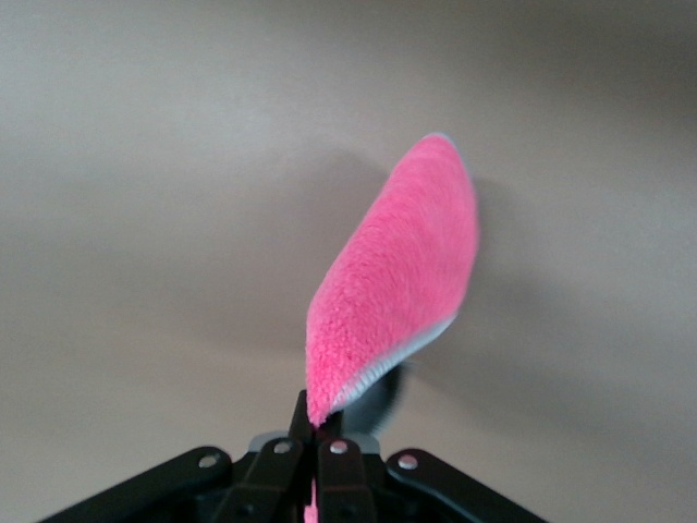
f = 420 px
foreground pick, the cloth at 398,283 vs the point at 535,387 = The cloth at 398,283.
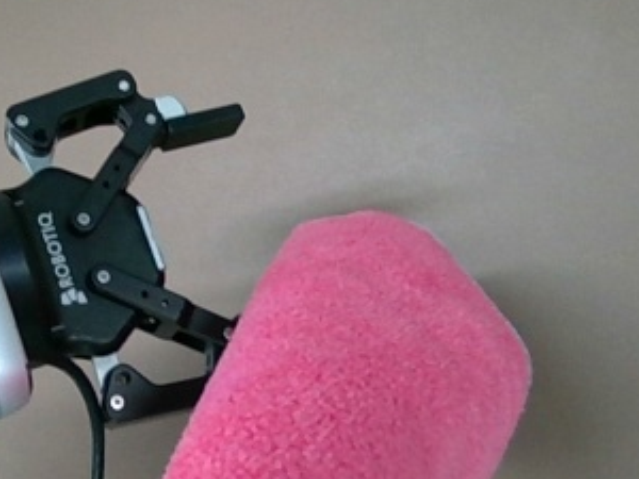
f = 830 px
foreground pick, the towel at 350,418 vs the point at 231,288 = The towel at 350,418.
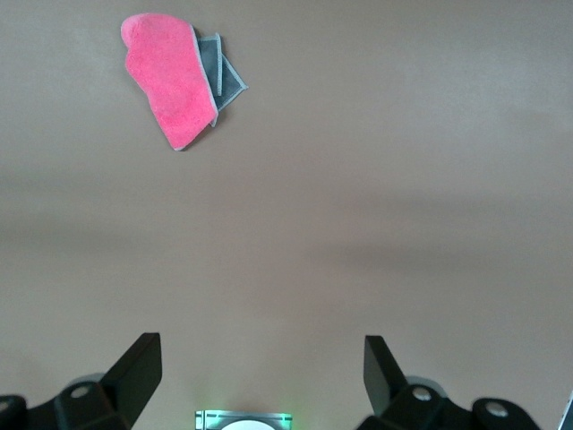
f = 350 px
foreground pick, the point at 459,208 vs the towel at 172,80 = The towel at 172,80.
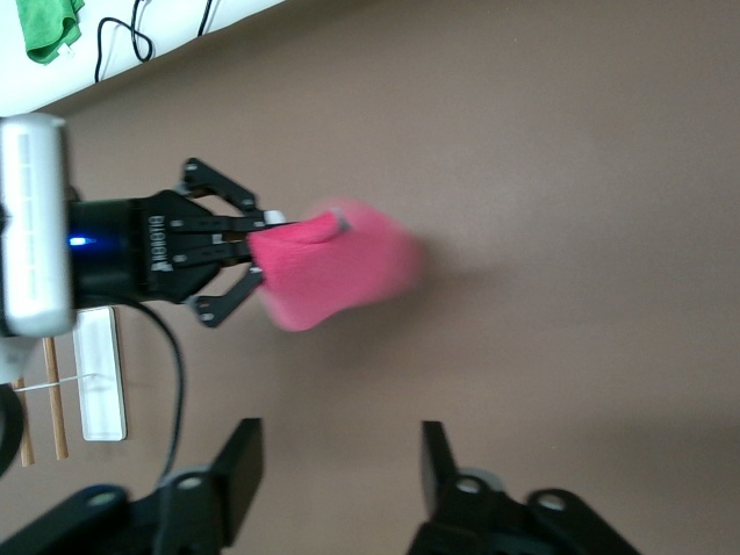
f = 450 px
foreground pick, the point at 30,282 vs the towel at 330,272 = The point at 30,282.
